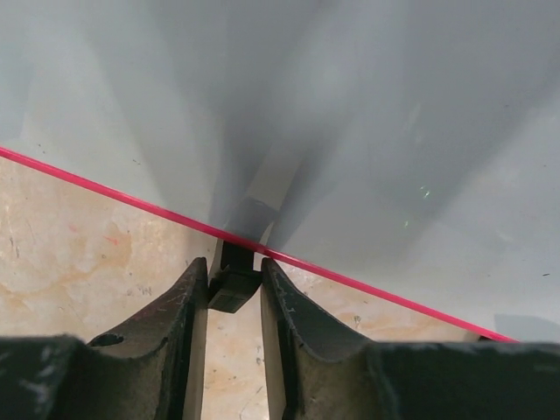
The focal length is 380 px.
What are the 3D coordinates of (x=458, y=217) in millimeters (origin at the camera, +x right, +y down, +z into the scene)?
(78, 3, 174)

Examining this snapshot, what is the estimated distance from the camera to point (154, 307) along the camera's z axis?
87 mm

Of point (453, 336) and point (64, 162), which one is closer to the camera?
point (64, 162)

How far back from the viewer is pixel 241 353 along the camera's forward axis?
183mm

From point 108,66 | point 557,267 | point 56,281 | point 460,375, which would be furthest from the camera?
point 557,267

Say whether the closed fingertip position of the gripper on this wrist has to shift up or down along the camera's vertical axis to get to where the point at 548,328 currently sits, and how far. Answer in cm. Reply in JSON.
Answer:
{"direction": "down", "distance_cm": 3.8}

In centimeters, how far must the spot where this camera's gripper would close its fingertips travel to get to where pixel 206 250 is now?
2.3

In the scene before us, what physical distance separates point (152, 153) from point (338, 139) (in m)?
0.07

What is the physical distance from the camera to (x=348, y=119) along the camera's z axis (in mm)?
154

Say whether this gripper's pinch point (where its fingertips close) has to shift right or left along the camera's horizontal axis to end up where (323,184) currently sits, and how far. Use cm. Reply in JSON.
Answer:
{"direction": "right", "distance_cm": 3.5}

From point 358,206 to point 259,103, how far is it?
61mm

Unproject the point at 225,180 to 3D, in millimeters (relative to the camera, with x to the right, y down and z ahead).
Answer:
(-23, -12, 155)

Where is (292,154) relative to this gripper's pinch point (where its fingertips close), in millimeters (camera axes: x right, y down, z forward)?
(22, -44, 7)

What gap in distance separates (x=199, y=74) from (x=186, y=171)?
0.04 meters

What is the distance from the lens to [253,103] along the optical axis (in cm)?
14.7

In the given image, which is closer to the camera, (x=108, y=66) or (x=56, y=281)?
(x=108, y=66)

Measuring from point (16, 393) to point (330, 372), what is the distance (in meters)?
0.03

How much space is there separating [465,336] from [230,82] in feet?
0.55

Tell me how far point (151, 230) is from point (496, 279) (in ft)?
0.53

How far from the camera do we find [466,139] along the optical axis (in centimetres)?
16.3

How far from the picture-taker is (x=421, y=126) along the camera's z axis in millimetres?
158

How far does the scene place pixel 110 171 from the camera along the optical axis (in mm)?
148

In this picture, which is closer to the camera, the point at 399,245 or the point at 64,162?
the point at 64,162

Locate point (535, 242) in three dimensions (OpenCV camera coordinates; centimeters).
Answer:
(11.7, 1.5, 18.3)

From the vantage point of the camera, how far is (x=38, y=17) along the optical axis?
127mm

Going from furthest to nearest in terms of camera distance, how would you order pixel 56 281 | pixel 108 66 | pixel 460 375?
pixel 56 281 > pixel 108 66 > pixel 460 375

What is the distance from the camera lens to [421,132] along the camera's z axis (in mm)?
159
